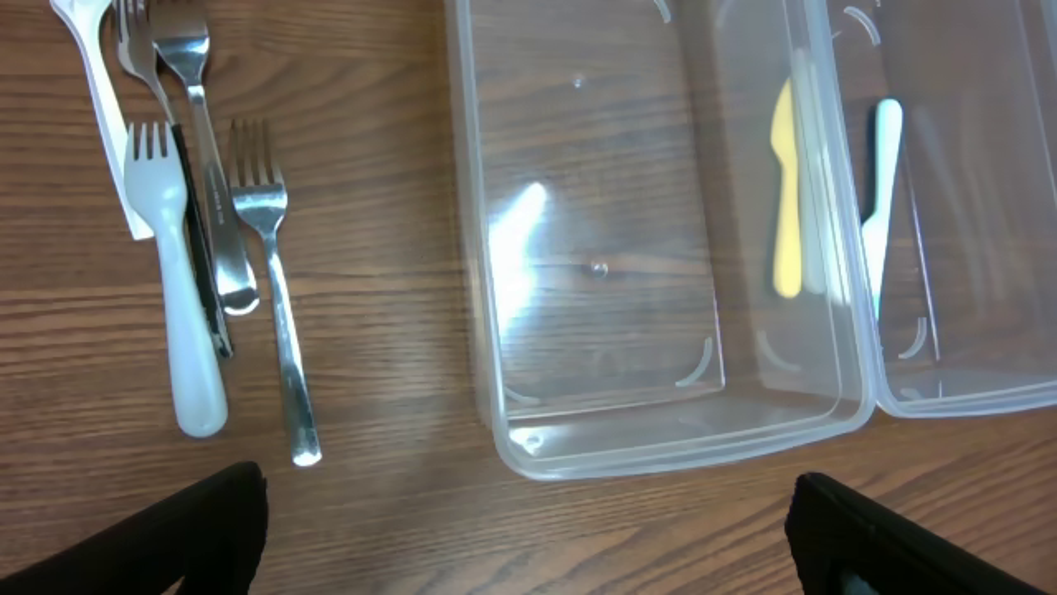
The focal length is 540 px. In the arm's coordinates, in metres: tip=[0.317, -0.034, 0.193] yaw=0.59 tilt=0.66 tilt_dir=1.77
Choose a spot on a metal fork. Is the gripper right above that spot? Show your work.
Metal fork: pixel (137, 55)
Where the gripper would land: (422, 413)
Offset right in the picture ≈ -0.147 m
Offset up in the picture ≈ 0.179 m
Picture right, in the arm's axes = (cos(yaw), sin(yaw)) = (cos(0.59), sin(0.59)) = (0.831, 0.556)
Picture up, in the arm's axes = (-sin(yaw), cos(yaw)) = (-0.556, 0.831)
Move = offset right × picture right + offset up × picture up = -0.147 × (0.831, 0.556) + 0.179 × (-0.556, 0.831) = (-0.222, 0.067) m
Target = tip + move = (0.317, -0.034) + (-0.222, 0.067) = (0.095, 0.033) m
Length of the move = √((-0.222)² + 0.067²) = 0.232 m
Lined up (within 0.02 m)? 0.232 ≥ 0.02, so no
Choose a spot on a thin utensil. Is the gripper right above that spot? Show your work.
Thin utensil: pixel (156, 187)
Where the gripper would land: (422, 413)
Offset right in the picture ≈ -0.131 m
Offset up in the picture ≈ 0.110 m
Picture right, in the arm's axes = (cos(yaw), sin(yaw)) = (cos(0.59), sin(0.59)) = (0.831, 0.556)
Picture up, in the arm's axes = (-sin(yaw), cos(yaw)) = (-0.556, 0.831)
Move = offset right × picture right + offset up × picture up = -0.131 × (0.831, 0.556) + 0.110 × (-0.556, 0.831) = (-0.170, 0.019) m
Target = tip + move = (0.317, -0.034) + (-0.170, 0.019) = (0.147, -0.015) m
Length of the move = √((-0.170)² + 0.019²) = 0.171 m
Lined up (within 0.02 m)? 0.171 ≥ 0.02, so no
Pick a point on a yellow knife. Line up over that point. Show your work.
Yellow knife: pixel (780, 133)
Where the gripper would land: (422, 413)
Offset right in the picture ≈ 0.243 m
Offset up in the picture ≈ 0.191 m
Picture right, in the arm's axes = (cos(yaw), sin(yaw)) = (cos(0.59), sin(0.59)) = (0.831, 0.556)
Picture up, in the arm's axes = (-sin(yaw), cos(yaw)) = (-0.556, 0.831)
Move = offset right × picture right + offset up × picture up = 0.243 × (0.831, 0.556) + 0.191 × (-0.556, 0.831) = (0.096, 0.294) m
Target = tip + move = (0.317, -0.034) + (0.096, 0.294) = (0.413, 0.260) m
Length of the move = √(0.096² + 0.294²) = 0.309 m
Already lined up (within 0.02 m)? 0.309 ≥ 0.02, so no
